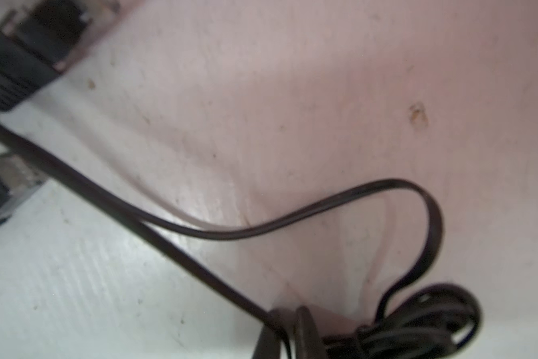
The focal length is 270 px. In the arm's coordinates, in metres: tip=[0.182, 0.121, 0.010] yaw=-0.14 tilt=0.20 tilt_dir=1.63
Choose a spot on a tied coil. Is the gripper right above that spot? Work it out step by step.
Tied coil: at (414, 333)
Going straight down, the gripper lands at: (281, 318)
Offset right in the image: about 0.046 m
Offset up in the image: about -0.004 m
Image right, in the arm's axes = (cos(yaw), sin(yaw)) = (cos(-0.14), sin(-0.14)) = (0.990, -0.140)
Image up, in the arm's axes = (-sin(yaw), cos(yaw)) = (0.140, 0.990)
Move = offset right * image right + offset up * image up = 0.046 * (0.990, -0.140) + (-0.004) * (0.140, 0.990) = (0.045, -0.010) m
Goal = tip + move = (0.182, 0.121) + (0.045, -0.010) = (0.227, 0.111) m
Distance to move = sqrt(0.045^2 + (-0.010)^2) = 0.046 m
Lined up (within 0.02 m)? 0.046 >= 0.02, so no
